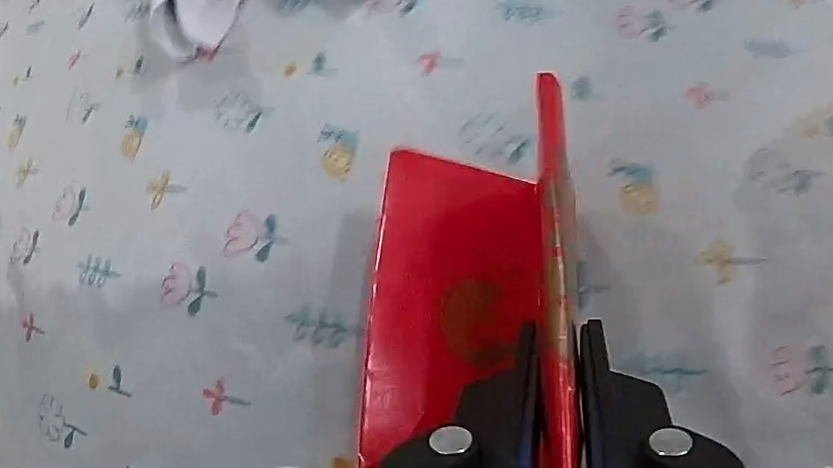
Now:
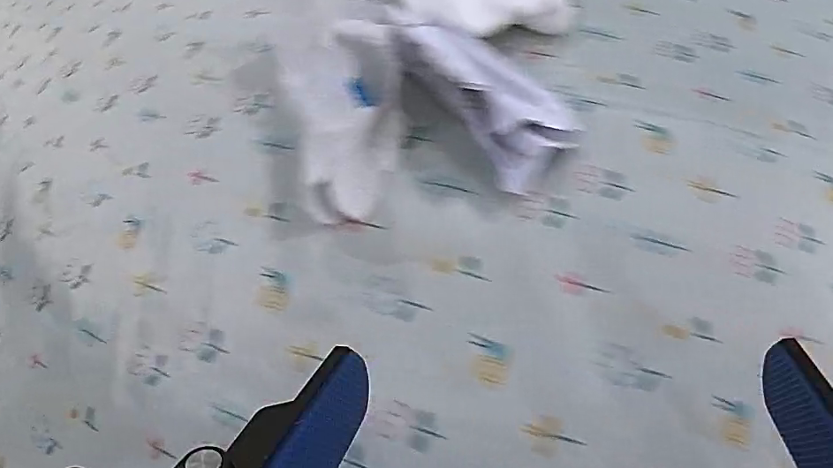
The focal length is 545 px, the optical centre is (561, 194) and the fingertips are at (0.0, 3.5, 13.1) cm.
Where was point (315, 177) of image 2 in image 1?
[169, 15]
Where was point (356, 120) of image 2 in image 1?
out of view
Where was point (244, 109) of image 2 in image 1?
out of view
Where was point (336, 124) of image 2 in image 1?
out of view
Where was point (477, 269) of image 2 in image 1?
[328, 65]
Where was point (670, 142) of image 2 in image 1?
out of view
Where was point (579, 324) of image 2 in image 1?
[438, 99]
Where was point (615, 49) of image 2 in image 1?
out of view
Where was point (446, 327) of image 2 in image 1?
[294, 126]
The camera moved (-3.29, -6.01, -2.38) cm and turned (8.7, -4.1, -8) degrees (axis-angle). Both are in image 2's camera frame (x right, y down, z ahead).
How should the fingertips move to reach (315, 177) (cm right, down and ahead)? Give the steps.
Same point in image 1: (169, 15)
Lens distortion: too large to triangulate
Depth ≈ 22.1 cm
Right of the camera ≈ -10.7 cm
Down from the camera ≈ -0.7 cm
Offset = (right, down, depth) − fingertips = (-10.7, -0.7, 22.1) − (0.0, 3.5, 13.1) = (-10.7, -4.2, 9.0) cm
Between the fingers? no
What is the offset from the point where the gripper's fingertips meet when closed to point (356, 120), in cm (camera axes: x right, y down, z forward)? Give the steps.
Same point in image 1: out of view, so can't triangulate
Depth ≈ 23.4 cm
Right of the camera ≈ -9.3 cm
Down from the camera ≈ -3.4 cm
Offset = (right, down, depth) − fingertips = (-9.3, -3.4, 23.4) − (0.0, 3.5, 13.1) = (-9.3, -6.9, 10.3) cm
Between the fingers? no
